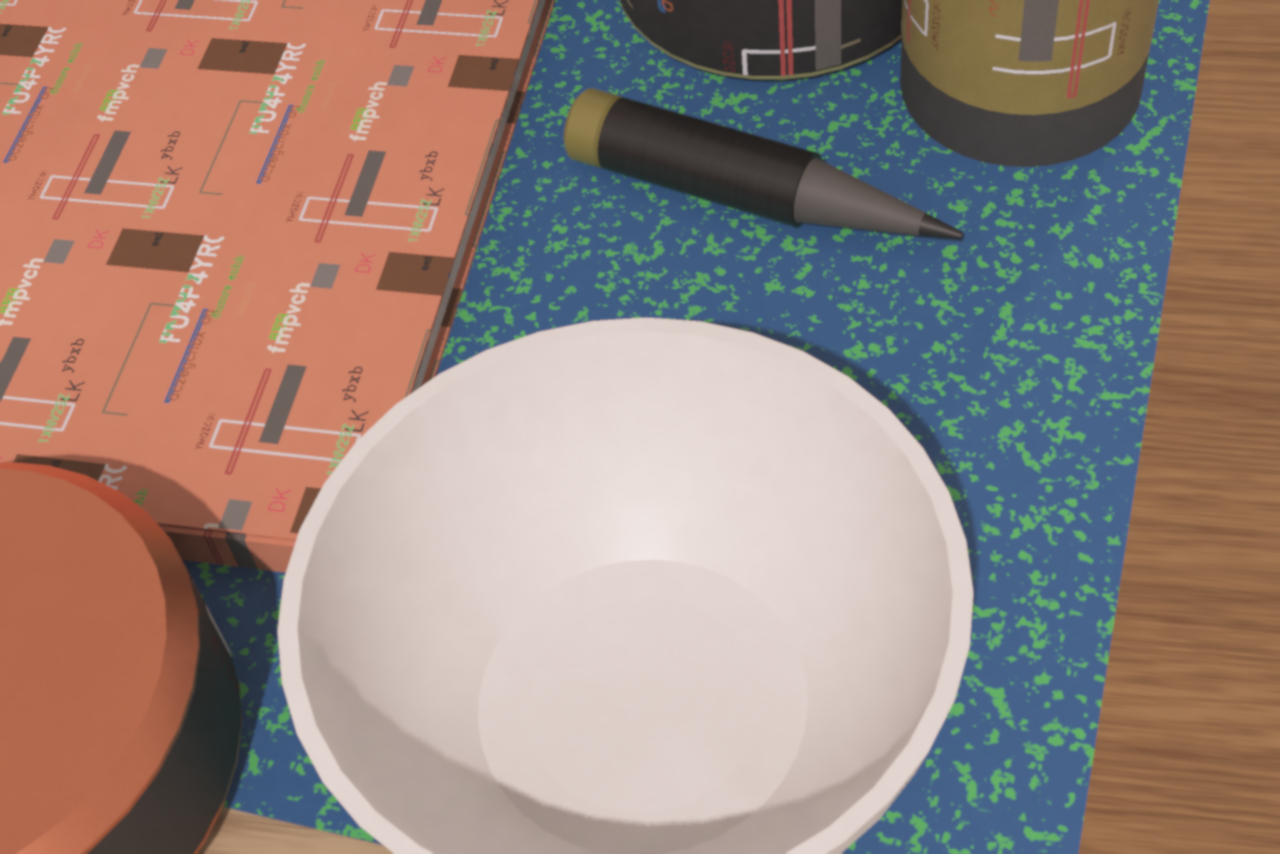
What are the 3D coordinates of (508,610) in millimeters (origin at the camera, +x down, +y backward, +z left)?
(32, -325, 23)

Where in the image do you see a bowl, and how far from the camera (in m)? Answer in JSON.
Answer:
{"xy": [627, 602], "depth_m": 0.326}

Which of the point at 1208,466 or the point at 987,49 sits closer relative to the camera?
the point at 987,49

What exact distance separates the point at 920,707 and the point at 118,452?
0.524 feet

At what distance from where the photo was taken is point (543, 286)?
0.376 metres

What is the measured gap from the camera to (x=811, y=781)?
29.8cm

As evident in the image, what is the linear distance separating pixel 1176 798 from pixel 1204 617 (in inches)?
4.49

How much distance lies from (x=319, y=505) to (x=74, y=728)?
0.050 metres

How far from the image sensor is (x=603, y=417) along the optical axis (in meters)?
0.325

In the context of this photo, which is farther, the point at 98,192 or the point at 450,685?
the point at 98,192

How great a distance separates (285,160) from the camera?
389 mm

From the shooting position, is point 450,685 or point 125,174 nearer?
point 450,685

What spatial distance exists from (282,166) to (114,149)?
38 mm

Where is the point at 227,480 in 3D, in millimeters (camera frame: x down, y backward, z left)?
(10, -341, 76)

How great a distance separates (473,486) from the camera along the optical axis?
322mm

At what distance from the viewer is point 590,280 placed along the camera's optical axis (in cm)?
37.6

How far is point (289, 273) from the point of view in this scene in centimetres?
37.0

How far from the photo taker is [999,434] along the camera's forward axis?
345 mm
